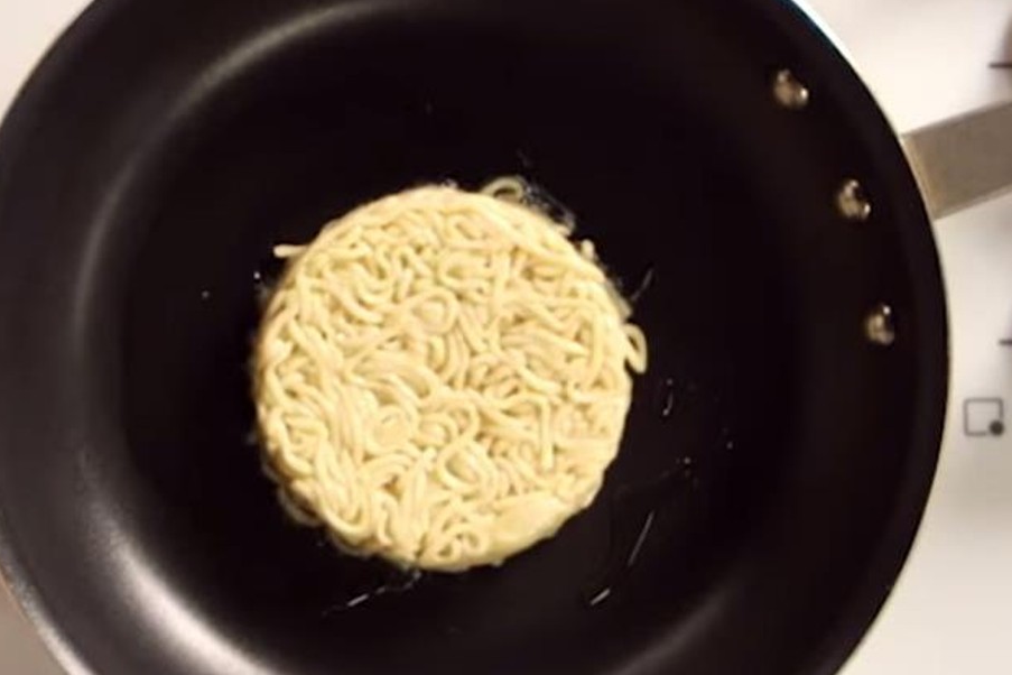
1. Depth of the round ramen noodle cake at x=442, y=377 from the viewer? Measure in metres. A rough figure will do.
0.79
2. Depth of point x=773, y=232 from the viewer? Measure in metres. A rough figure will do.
0.81
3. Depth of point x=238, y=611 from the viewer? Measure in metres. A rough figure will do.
0.80
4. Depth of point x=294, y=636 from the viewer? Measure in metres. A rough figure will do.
0.80
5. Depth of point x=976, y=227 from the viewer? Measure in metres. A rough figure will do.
0.80
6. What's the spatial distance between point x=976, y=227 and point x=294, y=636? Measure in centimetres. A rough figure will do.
21
